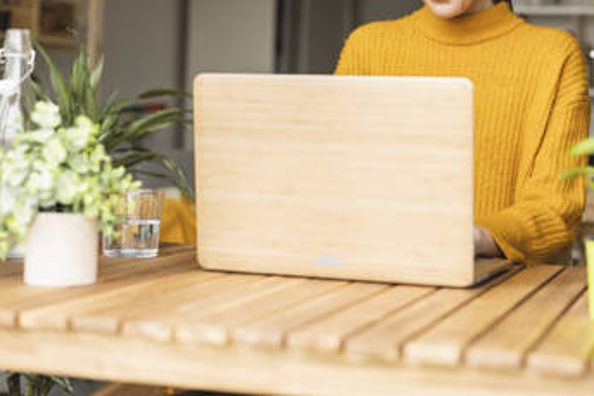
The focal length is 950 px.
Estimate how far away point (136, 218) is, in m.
1.390
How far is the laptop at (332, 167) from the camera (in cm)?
113.9
